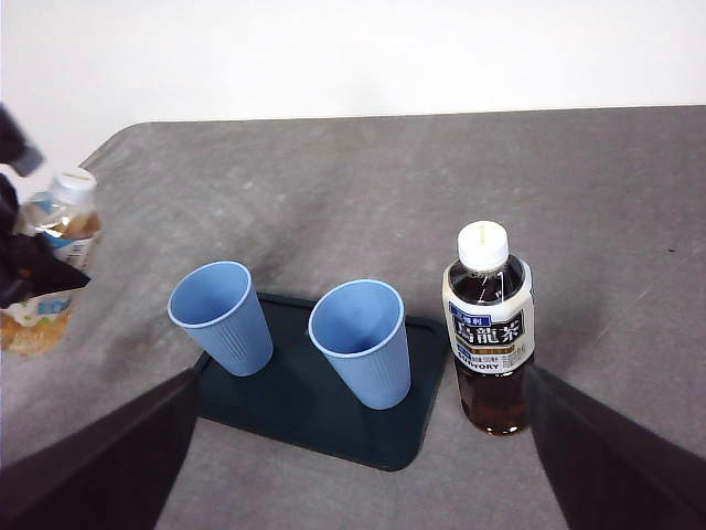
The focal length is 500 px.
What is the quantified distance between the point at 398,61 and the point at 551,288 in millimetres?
446

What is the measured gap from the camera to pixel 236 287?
51.5 centimetres

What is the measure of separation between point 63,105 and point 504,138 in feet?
3.030

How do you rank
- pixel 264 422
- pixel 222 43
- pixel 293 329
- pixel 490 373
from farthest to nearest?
pixel 222 43
pixel 293 329
pixel 264 422
pixel 490 373

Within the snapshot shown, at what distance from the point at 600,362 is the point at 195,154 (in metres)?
0.742

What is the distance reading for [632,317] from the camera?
18.97 inches

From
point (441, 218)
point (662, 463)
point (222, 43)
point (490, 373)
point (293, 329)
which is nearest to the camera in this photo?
point (662, 463)

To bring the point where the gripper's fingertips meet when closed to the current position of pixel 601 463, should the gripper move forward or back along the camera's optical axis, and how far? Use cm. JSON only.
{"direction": "back", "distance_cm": 3.5}

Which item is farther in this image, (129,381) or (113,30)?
(113,30)

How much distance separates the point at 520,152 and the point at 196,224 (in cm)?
48.3

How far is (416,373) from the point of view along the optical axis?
1.600ft

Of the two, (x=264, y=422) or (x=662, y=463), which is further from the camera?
(x=264, y=422)

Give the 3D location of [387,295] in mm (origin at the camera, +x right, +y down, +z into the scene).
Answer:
(23, 28, 435)

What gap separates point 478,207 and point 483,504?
14.23 inches

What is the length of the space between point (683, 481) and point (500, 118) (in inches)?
29.78

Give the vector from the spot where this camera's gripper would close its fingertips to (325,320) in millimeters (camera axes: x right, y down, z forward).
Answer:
(-33, 22, 324)

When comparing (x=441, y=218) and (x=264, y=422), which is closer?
(x=264, y=422)

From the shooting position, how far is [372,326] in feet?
1.550

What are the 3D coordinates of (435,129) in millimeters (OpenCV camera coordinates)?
(116, -211, 784)

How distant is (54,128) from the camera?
1.129m

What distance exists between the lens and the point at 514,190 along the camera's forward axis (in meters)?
0.645

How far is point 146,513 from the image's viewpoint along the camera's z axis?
0.098 m

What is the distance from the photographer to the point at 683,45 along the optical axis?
2.079 feet

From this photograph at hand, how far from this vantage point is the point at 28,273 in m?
0.412

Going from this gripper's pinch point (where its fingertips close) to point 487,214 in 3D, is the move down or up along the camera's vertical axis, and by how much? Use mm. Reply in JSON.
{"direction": "up", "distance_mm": 91}

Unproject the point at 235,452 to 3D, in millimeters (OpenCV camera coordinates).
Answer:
(-120, 180, 476)

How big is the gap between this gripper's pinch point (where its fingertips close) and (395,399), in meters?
0.353
